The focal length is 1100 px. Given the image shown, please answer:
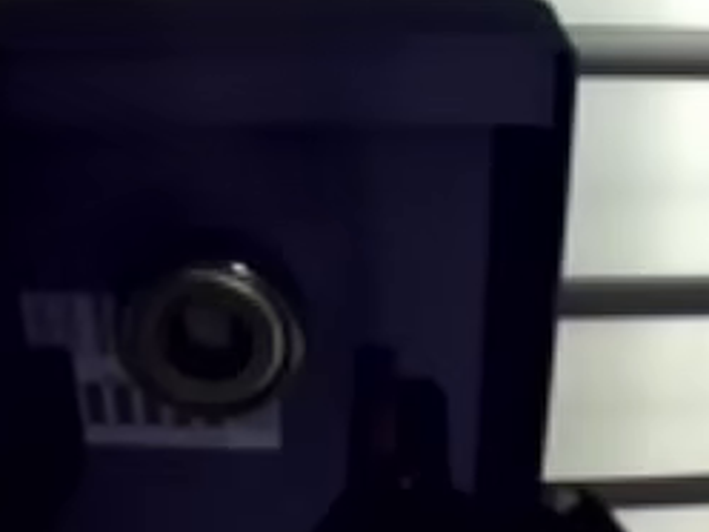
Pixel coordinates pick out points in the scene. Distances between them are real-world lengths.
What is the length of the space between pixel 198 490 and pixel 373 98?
4.12 inches

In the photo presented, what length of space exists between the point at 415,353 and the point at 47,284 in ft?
0.239

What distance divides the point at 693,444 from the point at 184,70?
137 mm

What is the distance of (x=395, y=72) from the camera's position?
16.2 centimetres

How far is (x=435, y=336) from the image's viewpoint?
0.689 feet

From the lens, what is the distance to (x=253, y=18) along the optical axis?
17.4 cm

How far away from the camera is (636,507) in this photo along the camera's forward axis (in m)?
0.239

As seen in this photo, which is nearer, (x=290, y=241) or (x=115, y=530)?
(x=290, y=241)

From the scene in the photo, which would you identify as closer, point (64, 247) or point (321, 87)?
point (321, 87)

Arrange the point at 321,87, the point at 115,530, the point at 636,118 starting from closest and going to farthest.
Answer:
the point at 321,87 < the point at 636,118 < the point at 115,530

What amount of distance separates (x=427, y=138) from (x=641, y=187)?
0.043 meters

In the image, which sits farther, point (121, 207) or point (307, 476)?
point (307, 476)

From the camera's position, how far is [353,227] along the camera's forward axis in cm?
20.1

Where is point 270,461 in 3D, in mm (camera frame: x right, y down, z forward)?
(-18, 41, 225)

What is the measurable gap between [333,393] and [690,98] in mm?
89

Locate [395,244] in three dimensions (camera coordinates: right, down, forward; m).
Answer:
(0.008, -0.004, 0.202)

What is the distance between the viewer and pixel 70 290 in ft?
0.684

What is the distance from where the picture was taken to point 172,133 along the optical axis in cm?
19.4

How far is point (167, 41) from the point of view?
16.5 cm

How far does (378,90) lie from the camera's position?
16.3 cm

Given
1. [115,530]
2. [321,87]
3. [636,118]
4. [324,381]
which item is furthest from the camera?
[115,530]

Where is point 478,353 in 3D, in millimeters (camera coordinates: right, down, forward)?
(24, 17, 210)

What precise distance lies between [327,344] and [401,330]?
0.048ft
